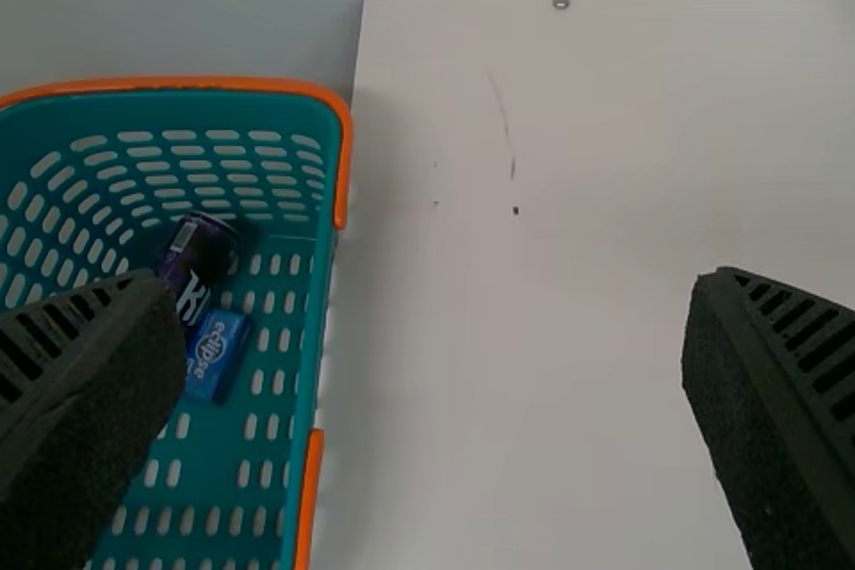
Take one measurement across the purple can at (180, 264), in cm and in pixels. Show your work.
Real span ≈ 5.0 cm
Edge pixels: (161, 255), (217, 283)
Apparent span = sqrt((217 - 161)^2 + (283 - 255)^2) = 63 px
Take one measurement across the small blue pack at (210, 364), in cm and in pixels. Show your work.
Real span ≈ 7.3 cm
Edge pixels: (199, 397), (228, 311)
Apparent span = sqrt((228 - 199)^2 + (397 - 311)^2) = 91 px
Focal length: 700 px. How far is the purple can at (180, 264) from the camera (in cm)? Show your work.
Depth = focal length * real span / apparent span = 700 * 5.0 / 63 = 55.6 cm
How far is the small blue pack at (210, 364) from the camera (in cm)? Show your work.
Depth = focal length * real span / apparent span = 700 * 7.3 / 91 = 56.2 cm
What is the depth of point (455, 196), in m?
0.506
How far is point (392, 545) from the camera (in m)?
0.400
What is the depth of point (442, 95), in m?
0.547
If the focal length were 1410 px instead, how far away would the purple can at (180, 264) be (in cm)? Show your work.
Depth = focal length * real span / apparent span = 1410 * 5.0 / 63 = 111.9 cm
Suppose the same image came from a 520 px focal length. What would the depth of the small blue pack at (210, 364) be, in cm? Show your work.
Depth = focal length * real span / apparent span = 520 * 7.3 / 91 = 41.7 cm
